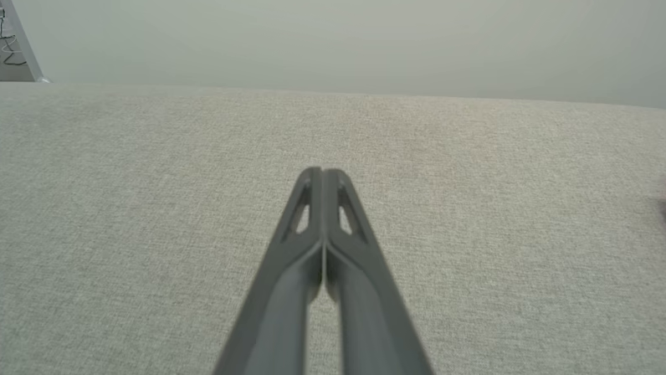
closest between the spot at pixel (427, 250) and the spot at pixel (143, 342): The spot at pixel (143, 342)
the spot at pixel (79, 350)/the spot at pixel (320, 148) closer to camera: The spot at pixel (79, 350)
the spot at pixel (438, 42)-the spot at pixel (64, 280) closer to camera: The spot at pixel (64, 280)
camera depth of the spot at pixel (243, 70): 27.3 inches
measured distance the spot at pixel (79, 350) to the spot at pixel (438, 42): 22.6 inches
